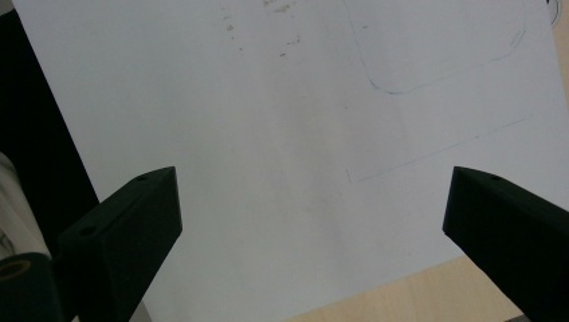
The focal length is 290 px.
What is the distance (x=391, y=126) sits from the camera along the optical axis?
356 millimetres

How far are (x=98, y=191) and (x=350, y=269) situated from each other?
320 mm

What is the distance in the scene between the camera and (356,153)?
35.6cm

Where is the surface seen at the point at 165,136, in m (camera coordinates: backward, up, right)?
(-0.337, 0.028, -0.137)

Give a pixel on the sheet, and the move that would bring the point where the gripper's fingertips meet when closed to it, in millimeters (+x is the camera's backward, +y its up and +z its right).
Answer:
(430,81), offset (-242, 104, 169)

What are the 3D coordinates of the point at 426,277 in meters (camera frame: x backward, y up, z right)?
(-0.386, -0.155, 0.189)

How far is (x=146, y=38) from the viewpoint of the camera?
325 millimetres

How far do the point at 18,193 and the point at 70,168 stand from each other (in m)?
0.066

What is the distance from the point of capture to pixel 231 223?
353 mm

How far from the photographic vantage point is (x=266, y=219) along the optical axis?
35.6 cm

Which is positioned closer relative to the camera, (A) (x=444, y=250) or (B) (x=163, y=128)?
(B) (x=163, y=128)

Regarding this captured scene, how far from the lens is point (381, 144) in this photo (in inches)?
14.08

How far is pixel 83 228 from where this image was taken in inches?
2.39

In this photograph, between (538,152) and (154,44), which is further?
(538,152)

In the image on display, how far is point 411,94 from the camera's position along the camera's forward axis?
35.4 centimetres

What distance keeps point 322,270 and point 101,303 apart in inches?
13.29

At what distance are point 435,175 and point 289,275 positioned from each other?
0.224 m
